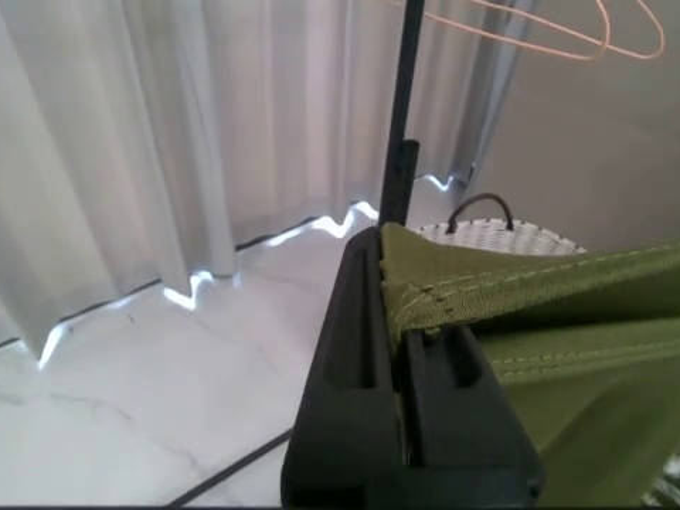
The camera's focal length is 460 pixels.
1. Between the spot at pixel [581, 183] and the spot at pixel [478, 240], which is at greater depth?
The spot at pixel [581, 183]
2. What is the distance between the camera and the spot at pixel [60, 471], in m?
Roughly 0.985 metres
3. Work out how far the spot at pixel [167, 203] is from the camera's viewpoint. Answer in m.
Roughly 1.180 metres
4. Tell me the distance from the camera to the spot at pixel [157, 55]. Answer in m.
Roughly 1.026 metres
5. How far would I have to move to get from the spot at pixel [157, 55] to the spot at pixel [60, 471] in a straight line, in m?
Roughly 0.933 metres
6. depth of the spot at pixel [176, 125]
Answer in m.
Roughly 1.139 metres
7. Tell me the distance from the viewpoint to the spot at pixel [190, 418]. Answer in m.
Roughly 1.095 metres
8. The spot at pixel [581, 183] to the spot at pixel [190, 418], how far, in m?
Roughly 1.278 metres
